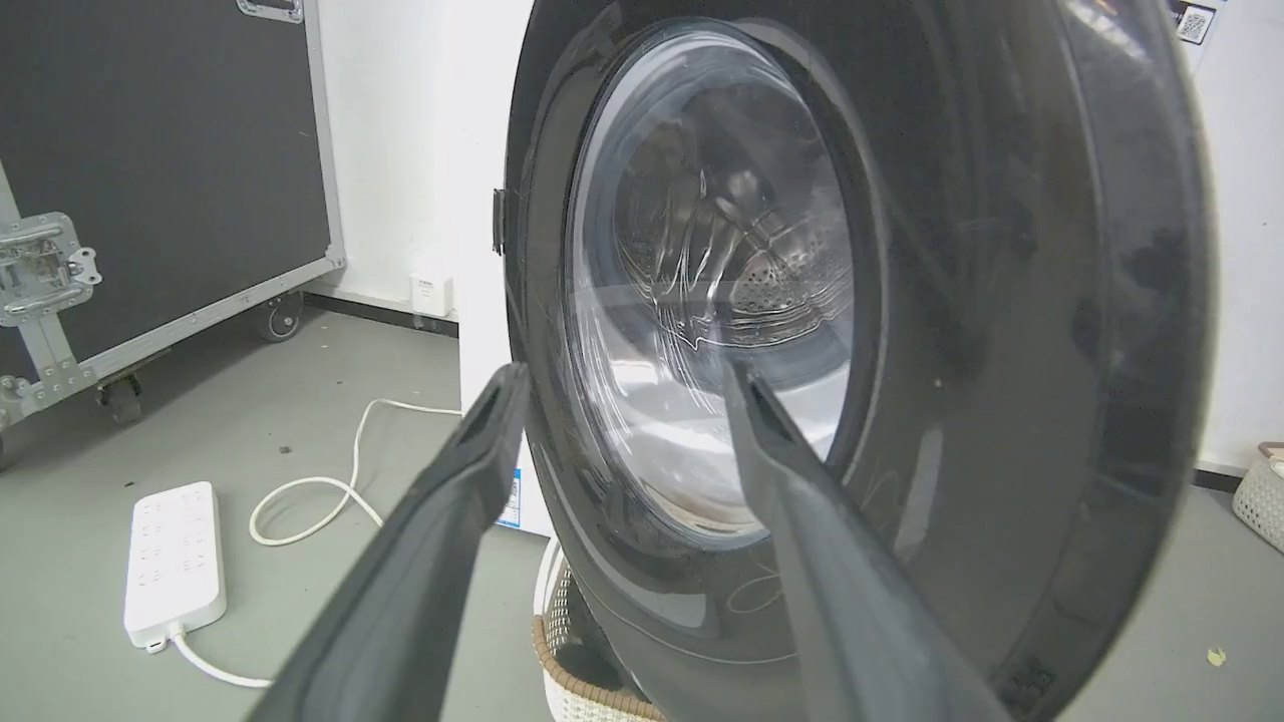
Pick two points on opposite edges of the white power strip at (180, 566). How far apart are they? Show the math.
True span ~ 10.9 cm
Edge pixels: (128, 572), (221, 562)
Apparent span = sqrt((221 - 128)**2 + (572 - 562)**2) = 94 px
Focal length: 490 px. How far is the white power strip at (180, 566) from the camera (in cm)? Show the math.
Distance = focal length * true span / apparent span = 490 * 10.9 / 94 = 56.8 cm
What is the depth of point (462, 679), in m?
0.54
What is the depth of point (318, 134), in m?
1.04
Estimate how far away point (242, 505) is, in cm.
70.9
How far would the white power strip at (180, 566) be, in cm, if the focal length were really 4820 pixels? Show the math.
Distance = focal length * true span / apparent span = 4820 * 10.9 / 94 = 558.9 cm
